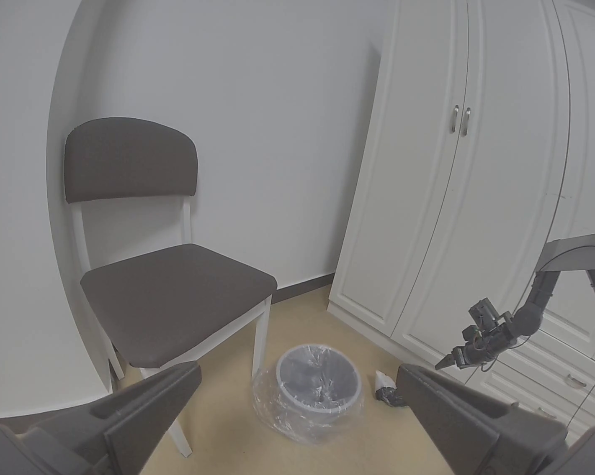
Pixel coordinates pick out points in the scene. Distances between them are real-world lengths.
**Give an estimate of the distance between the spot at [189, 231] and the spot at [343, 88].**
1043 millimeters

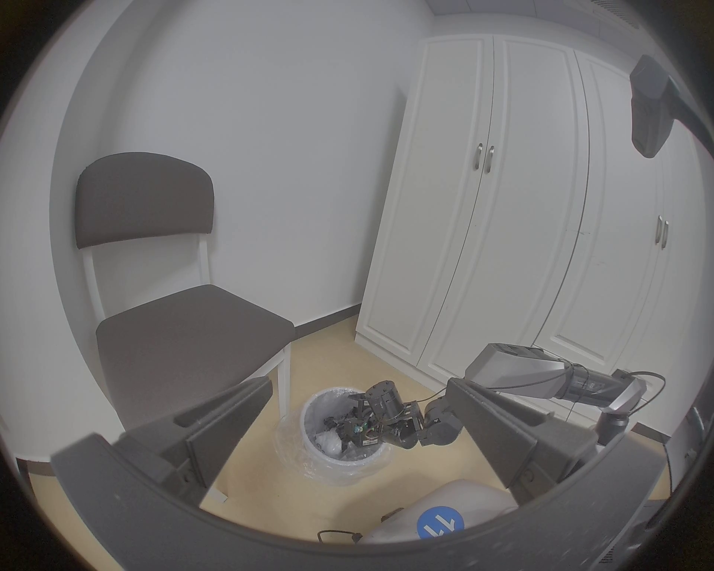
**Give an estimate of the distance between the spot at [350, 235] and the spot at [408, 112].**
715 millimeters

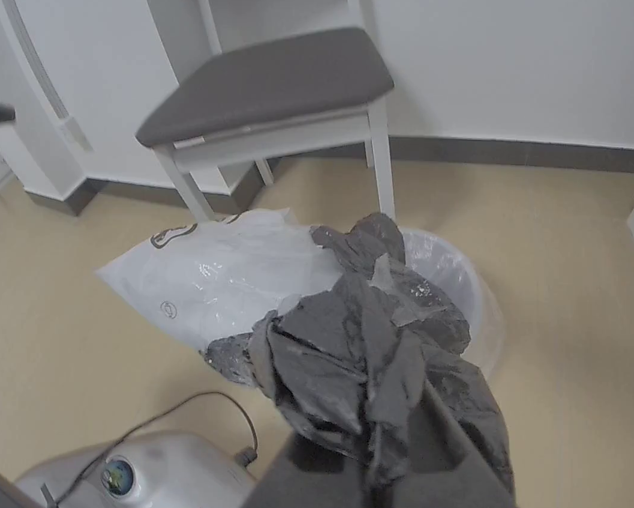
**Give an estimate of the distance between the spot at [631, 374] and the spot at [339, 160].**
958 millimeters

